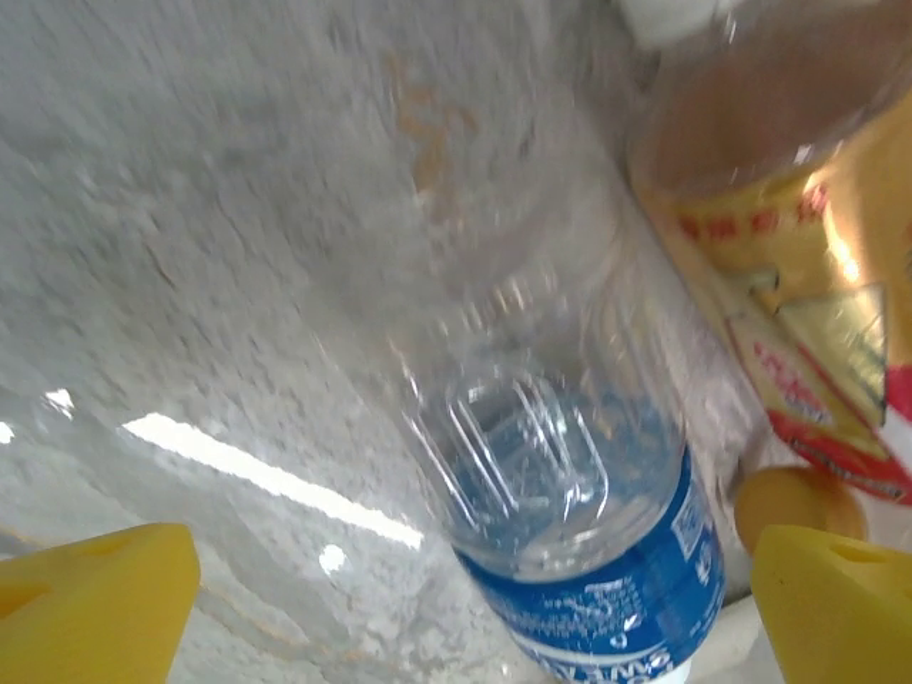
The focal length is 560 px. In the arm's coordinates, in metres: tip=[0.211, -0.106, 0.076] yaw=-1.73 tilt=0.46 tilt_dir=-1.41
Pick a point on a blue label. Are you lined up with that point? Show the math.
Blue label: at (613, 602)
Where the gripper would land: (368, 408)
Error right in the image ≈ 0.037 m
Error up in the image ≈ -0.030 m
Image right, in the arm's axes = (cos(yaw), sin(yaw)) = (cos(-1.73), sin(-1.73)) = (-0.159, -0.987)
Image up, in the arm's axes = (-sin(yaw), cos(yaw)) = (0.987, -0.159)
Move = error right · image right + error up · image up = 0.037 · (-0.159, -0.987) + (-0.030) · (0.987, -0.159) = (-0.035, -0.032) m
Goal = tip + move = (0.211, -0.106) + (-0.035, -0.032) = (0.176, -0.138) m
Distance to move = √((-0.035)² + (-0.032)²) = 0.047 m
Lined up (within 0.02 m)? 0.047 ≥ 0.02, so no
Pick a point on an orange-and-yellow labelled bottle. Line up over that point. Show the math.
Orange-and-yellow labelled bottle: at (798, 285)
Where the gripper would land: (368, 408)
Error right in the image ≈ 0.087 m
Error up in the image ≈ 0.035 m
Image right, in the arm's axes = (cos(yaw), sin(yaw)) = (cos(-1.73), sin(-1.73)) = (-0.159, -0.987)
Image up, in the arm's axes = (-sin(yaw), cos(yaw)) = (0.987, -0.159)
Move = error right · image right + error up · image up = 0.087 · (-0.159, -0.987) + 0.035 · (0.987, -0.159) = (0.021, -0.091) m
Goal = tip + move = (0.211, -0.106) + (0.021, -0.091) = (0.232, -0.197) m
Distance to move = √(0.021² + (-0.091)²) = 0.093 m
Lined up already (within 0.02 m)? 0.093 ≥ 0.02, so no
